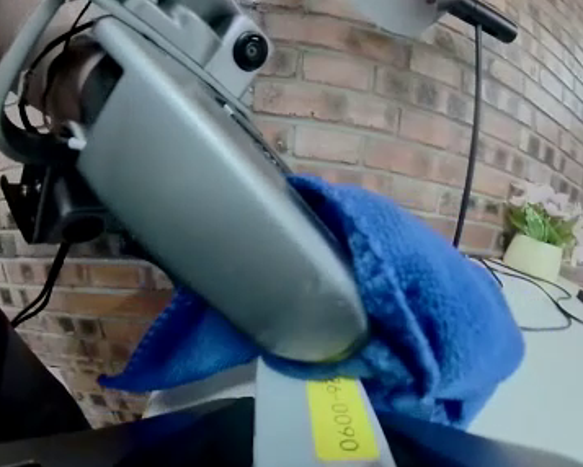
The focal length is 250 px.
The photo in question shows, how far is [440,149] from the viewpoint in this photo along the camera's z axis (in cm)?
41.2

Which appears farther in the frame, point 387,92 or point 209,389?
point 387,92

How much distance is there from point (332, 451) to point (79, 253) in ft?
1.729

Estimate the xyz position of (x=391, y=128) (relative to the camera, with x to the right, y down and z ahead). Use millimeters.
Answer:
(166, -184, 396)

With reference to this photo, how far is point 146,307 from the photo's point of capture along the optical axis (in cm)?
41.8

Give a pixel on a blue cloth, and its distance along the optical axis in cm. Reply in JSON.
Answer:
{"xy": [425, 288], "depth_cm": 5.1}

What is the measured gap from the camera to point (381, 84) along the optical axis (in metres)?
0.376

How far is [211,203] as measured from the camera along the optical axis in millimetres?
53

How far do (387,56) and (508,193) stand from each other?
39.1 cm

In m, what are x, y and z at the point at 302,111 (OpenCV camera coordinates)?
(0.017, -0.192, 0.377)

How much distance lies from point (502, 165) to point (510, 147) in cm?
4.8

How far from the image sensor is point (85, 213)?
0.323ft

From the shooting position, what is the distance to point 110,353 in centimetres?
43.1

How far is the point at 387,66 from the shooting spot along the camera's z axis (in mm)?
369

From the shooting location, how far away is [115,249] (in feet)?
1.270

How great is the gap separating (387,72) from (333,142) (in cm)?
15.7

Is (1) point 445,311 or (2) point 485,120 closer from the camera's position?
(1) point 445,311
